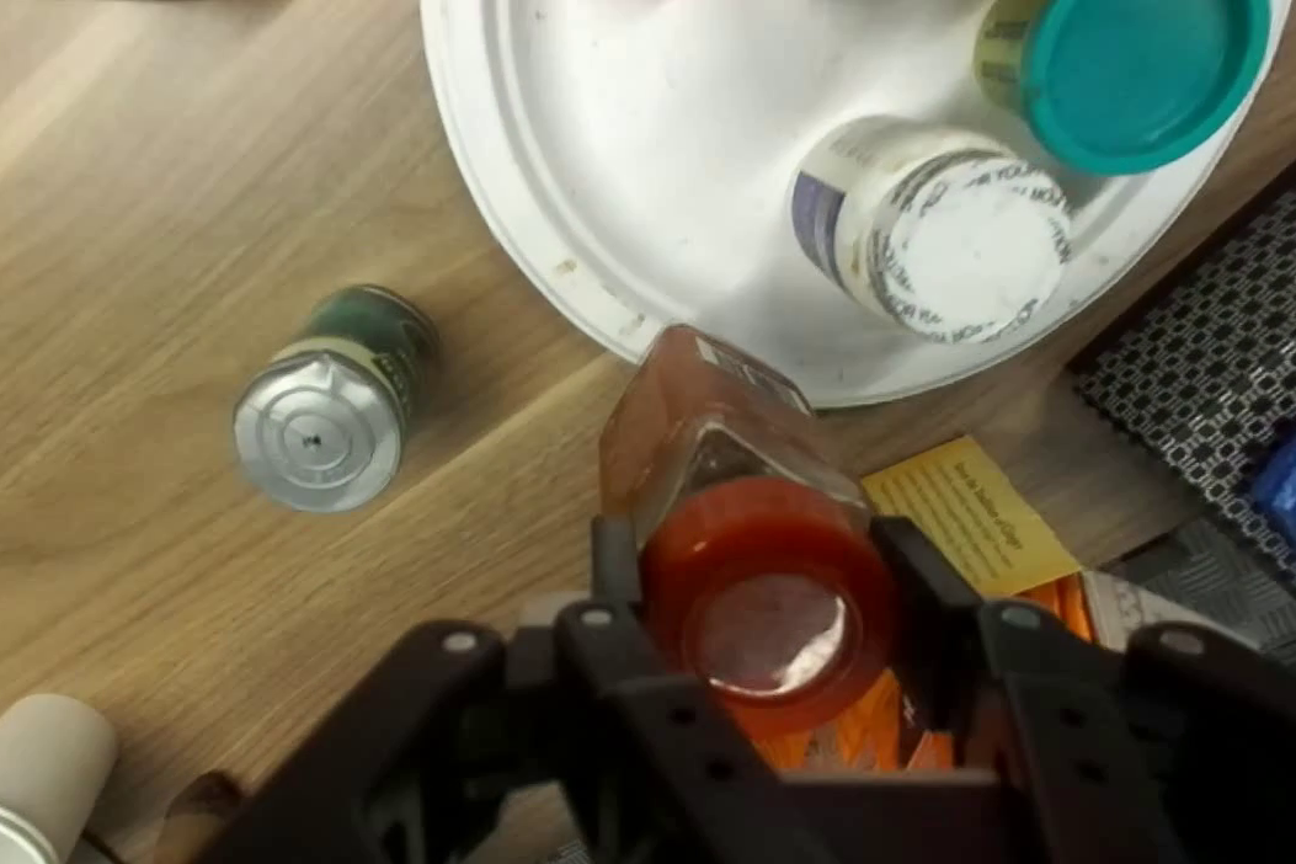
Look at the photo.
width of the green can?
(A) 0.079 m
(B) 0.039 m
Answer: (B)
depth from camera for the plate
(A) 0.257 m
(B) 0.147 m
(C) 0.084 m
Answer: (A)
